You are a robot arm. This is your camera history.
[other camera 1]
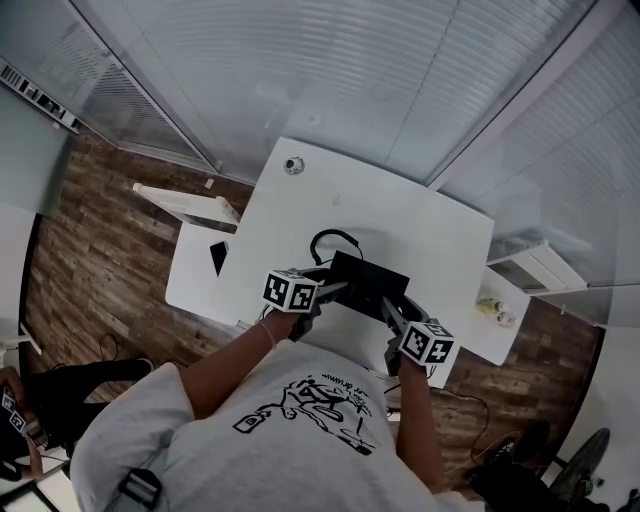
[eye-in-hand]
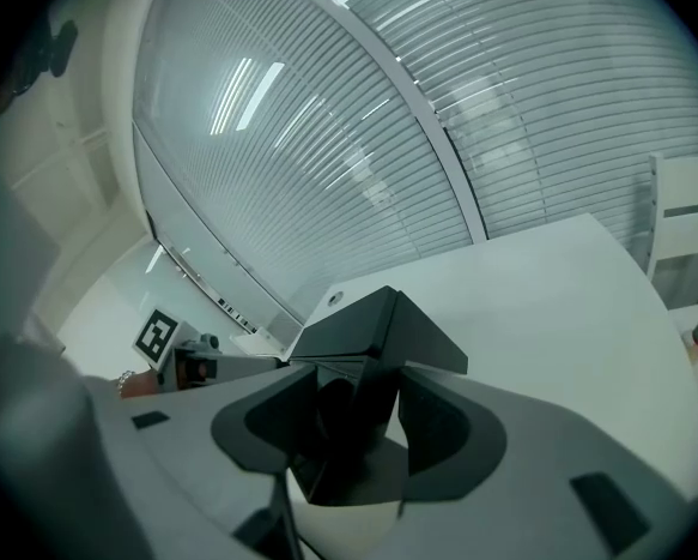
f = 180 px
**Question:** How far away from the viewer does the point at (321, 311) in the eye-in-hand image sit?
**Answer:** about 603 mm

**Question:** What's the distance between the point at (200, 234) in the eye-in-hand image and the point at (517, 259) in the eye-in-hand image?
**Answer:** about 1492 mm

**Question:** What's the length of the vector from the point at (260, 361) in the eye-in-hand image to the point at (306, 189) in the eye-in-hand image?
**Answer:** about 497 mm

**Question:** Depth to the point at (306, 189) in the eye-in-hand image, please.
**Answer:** about 515 mm

